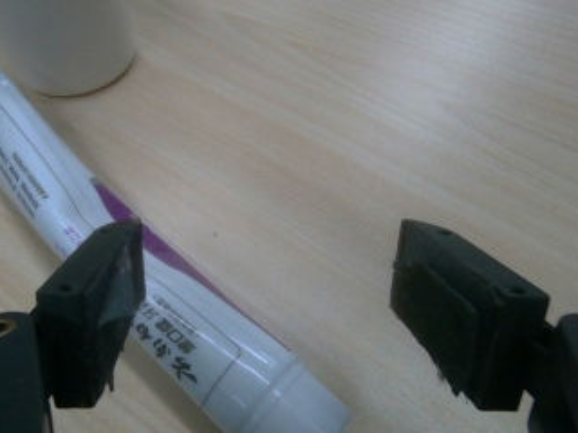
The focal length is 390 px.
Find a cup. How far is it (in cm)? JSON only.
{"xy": [64, 40], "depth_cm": 18.1}
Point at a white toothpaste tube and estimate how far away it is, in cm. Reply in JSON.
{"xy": [244, 377], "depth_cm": 10.4}
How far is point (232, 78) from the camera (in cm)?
21.9
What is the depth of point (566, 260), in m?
0.152
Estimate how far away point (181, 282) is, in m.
0.126
